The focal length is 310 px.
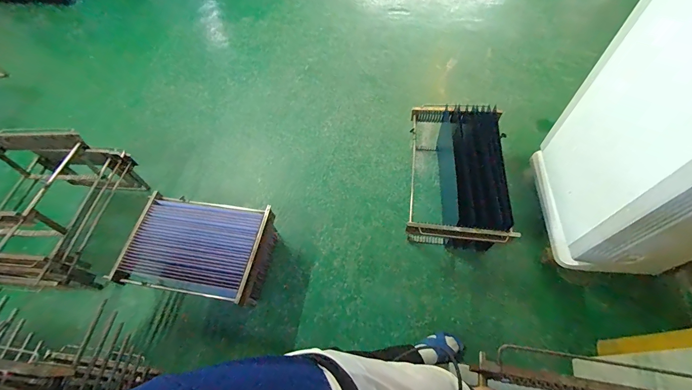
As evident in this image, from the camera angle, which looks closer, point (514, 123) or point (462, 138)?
point (462, 138)

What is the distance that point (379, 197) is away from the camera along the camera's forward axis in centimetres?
166.9

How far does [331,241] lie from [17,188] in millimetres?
1554

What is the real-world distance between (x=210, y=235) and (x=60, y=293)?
72.2 centimetres

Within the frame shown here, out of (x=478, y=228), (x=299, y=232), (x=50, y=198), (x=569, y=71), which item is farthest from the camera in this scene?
(x=569, y=71)

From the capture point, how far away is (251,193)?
1.756 m

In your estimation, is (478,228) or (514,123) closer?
(478,228)

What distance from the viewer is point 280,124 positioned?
201.0 centimetres

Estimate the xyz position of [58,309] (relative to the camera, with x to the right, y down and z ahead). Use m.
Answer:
(-1.307, 0.520, 1.417)

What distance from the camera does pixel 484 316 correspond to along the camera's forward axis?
132.7 centimetres

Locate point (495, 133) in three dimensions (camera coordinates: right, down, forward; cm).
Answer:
(66.2, -27.3, 138.6)

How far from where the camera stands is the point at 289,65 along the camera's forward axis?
7.622 ft

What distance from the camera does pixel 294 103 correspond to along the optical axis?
2.124m

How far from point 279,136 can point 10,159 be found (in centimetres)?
126.3

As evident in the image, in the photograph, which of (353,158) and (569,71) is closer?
(353,158)

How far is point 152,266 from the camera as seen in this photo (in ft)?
4.478

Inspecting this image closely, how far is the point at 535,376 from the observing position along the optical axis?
0.545 m

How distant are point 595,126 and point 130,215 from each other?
7.437 feet

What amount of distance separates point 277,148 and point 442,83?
4.096ft

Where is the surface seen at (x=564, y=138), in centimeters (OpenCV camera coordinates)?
(95.0, -24.4, 135.8)

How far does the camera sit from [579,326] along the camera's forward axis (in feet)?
4.251

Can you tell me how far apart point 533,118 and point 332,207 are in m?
1.442

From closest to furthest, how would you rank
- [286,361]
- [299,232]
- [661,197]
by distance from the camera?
1. [286,361]
2. [661,197]
3. [299,232]
